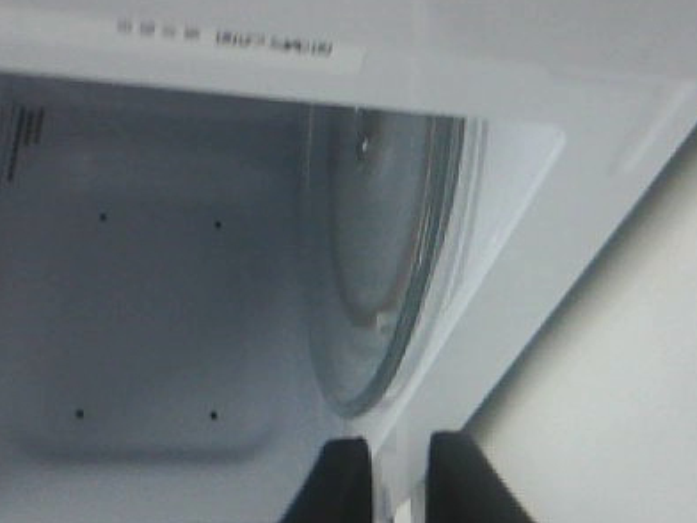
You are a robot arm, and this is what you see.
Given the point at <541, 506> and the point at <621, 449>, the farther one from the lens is the point at <541, 506>.
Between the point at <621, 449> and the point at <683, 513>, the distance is 3cm.
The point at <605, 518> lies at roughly 26cm from the camera.
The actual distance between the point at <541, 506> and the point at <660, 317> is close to 9cm.
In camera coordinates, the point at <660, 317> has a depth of 24cm.
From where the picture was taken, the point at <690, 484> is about 22cm away.
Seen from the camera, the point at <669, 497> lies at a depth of 23cm.
